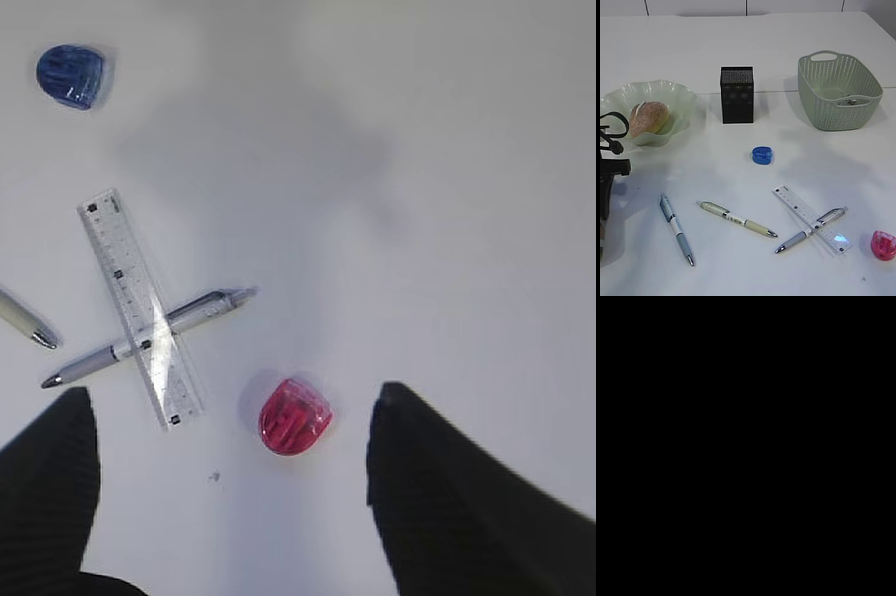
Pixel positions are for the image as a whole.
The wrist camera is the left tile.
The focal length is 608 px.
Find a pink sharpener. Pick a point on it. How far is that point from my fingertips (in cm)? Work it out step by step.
Where the fingertips would meet: at (229, 401), depth ≈ 12.1 cm
Pink sharpener: at (294, 416), depth ≈ 36.4 cm
Forward = object depth - fingertip depth = 36.4 - 12.1 = 24.3 cm
Right of the fingertips ≈ 3.7 cm
Down from the fingertips ≈ 6.0 cm
Distance = sqrt(forward^2 + right^2 + down^2) = sqrt(24.3^2 + 3.7^2 + 6.0^2) = 25.3 cm
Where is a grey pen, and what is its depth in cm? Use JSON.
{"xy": [99, 360], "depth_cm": 39.1}
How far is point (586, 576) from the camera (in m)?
0.061
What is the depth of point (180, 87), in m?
0.401
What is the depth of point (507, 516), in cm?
7.4
